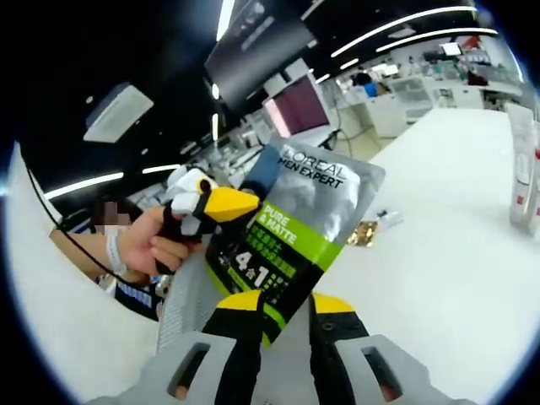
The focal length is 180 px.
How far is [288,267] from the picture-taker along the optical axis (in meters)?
0.125

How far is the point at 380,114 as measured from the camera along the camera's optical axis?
2.151 m

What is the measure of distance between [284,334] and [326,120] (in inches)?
26.03

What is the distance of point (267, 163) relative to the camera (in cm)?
16.8

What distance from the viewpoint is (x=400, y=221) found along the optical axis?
11.42 inches

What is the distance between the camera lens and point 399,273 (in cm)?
21.5

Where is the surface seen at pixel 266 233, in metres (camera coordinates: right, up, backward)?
(-0.012, -0.017, -0.141)

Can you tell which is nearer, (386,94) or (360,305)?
(360,305)

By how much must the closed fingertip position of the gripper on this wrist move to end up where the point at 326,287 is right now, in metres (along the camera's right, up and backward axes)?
(0.064, -0.073, -0.149)

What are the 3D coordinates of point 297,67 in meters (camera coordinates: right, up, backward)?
(0.386, 3.533, -3.341)

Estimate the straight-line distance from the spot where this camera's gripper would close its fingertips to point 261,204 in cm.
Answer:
7.1

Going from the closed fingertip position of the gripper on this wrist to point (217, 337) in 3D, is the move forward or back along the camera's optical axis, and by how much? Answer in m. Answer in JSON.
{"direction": "back", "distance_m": 0.071}

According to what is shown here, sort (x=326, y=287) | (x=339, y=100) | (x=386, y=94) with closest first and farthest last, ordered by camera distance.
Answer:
(x=326, y=287) < (x=386, y=94) < (x=339, y=100)

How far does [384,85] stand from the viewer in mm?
1897

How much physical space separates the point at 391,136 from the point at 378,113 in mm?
415

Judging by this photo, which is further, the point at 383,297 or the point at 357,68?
the point at 357,68

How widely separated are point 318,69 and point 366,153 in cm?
335.9

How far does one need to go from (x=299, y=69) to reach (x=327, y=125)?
423.1 centimetres

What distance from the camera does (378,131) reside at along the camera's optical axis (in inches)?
95.39

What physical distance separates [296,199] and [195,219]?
0.357 ft

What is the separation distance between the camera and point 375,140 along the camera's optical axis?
2.616 m

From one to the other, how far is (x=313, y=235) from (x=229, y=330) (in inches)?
3.14

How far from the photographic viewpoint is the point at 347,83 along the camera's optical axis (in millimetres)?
3772

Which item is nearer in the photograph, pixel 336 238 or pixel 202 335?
pixel 202 335

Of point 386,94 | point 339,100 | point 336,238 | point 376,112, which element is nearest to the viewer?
point 336,238

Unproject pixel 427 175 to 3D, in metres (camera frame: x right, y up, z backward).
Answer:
(0.364, 0.091, -0.331)

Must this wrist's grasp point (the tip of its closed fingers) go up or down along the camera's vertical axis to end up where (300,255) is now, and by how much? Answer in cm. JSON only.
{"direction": "up", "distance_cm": 2.5}
